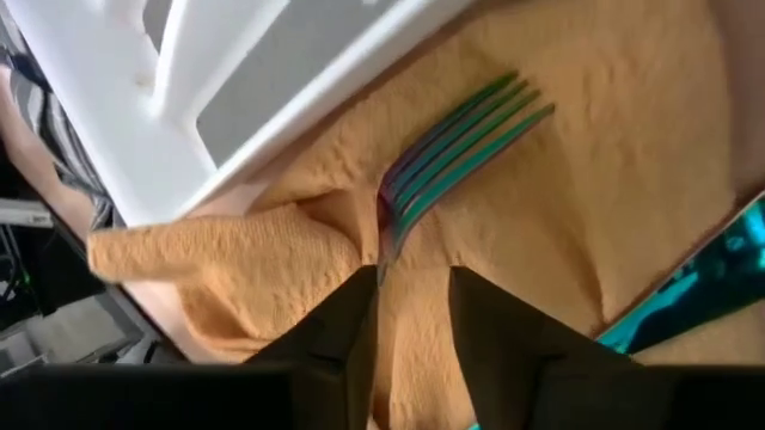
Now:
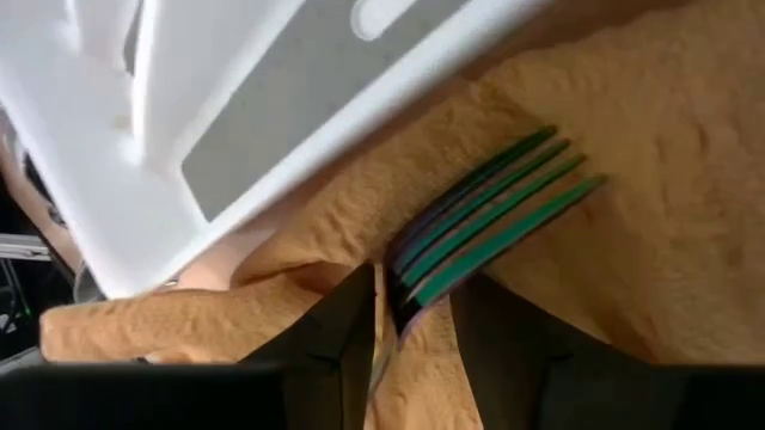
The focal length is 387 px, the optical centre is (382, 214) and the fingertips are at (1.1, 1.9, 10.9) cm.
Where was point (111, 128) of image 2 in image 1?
[132, 84]
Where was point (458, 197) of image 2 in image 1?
[443, 128]
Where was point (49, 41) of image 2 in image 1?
[77, 10]
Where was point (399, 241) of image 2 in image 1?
[393, 170]
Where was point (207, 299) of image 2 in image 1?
[230, 221]
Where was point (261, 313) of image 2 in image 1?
[275, 234]
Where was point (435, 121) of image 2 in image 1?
[424, 66]
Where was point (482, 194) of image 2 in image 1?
[461, 125]
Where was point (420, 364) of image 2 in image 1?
[409, 281]
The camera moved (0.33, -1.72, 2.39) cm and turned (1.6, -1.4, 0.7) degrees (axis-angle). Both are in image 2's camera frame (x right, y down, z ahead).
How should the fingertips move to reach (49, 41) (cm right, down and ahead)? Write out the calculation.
Match in image 1: (77, 10)
Lens distortion: small
Without the rotation = (77, 10) rotated by (-1.6, 1.4, -0.7) degrees = (94, 31)
Disparity in x = 94 - 49 = 45 px
Pixels from centre = 94 - 382 = -288 px
Depth = (focal length × move right - pixels from centre × move ahead) / disparity = (387 × 0.33 - (-288) × 2.39) / 45 = (127.71 - (-688.32)) / 45 = 816.03 / 45 = 18.1 cm
Right of the camera ≈ -15.8 cm
Down from the camera ≈ -8.2 cm
From the fingertips = (right, down, depth) - fingertips = (-15.8, -8.2, 18.1) - (1.1, 1.9, 10.9) = (-16.9, -10.1, 7.2) cm
Between the fingers? no
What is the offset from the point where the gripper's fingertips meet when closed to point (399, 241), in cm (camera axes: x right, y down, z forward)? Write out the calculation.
Match in image 1: (393, 170)
Lens distortion: small
Without the rotation = (393, 170) rotated by (-1.6, 1.4, -0.7) degrees = (402, 181)
Disparity in y = 181 - 241 = -60 px
Pixels from centre = 181 - 214 = -33 px
Depth = (focal length × move down - pixels from centre × move ahead) / disparity = (387 × (-1.72) - (-33) × 2.39) / (-60) = (-665.64 - (-78.87)) / (-60) = -586.77 / (-60) = 9.8 cm
Right of the camera = (x - centre x) × depth / focal length = (399 - 382) × 9.8 / 387 = 0.4 cm
Down from the camera = (y - centre y) × depth / focal length = (241 - 214) × 9.8 / 387 = 0.7 cm
From the fingertips = (right, down, depth) - fingertips = (0.4, 0.7, 9.8) - (1.1, 1.9, 10.9) = (-0.7, -1.2, -1.1) cm
Between the fingers? maybe
